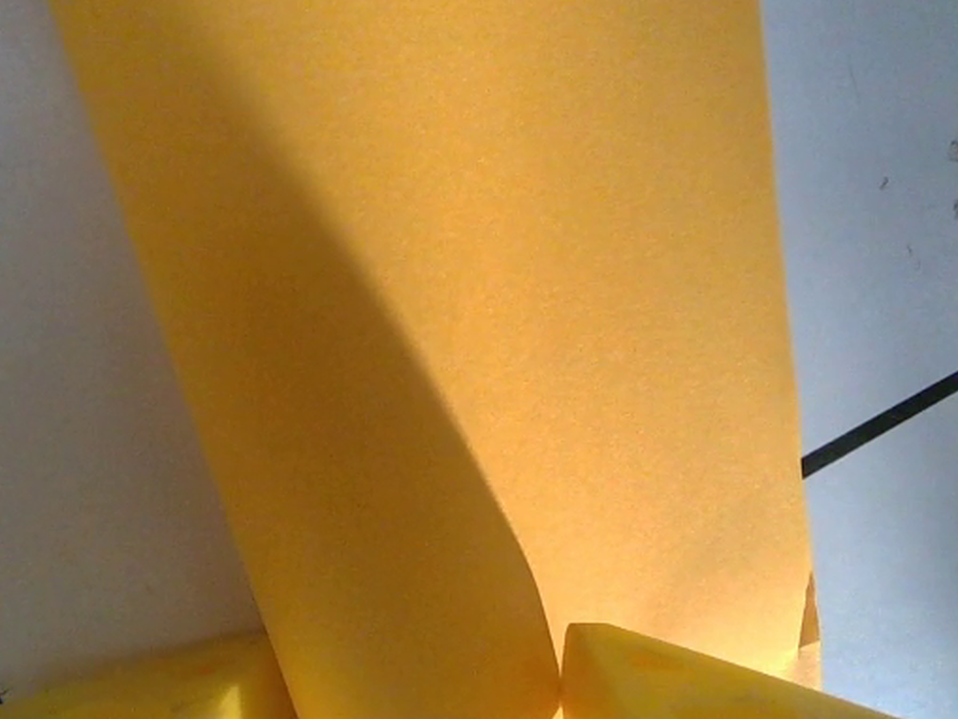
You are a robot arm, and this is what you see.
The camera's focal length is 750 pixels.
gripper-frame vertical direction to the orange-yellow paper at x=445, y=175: up
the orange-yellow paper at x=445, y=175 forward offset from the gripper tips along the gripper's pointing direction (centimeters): 1.8
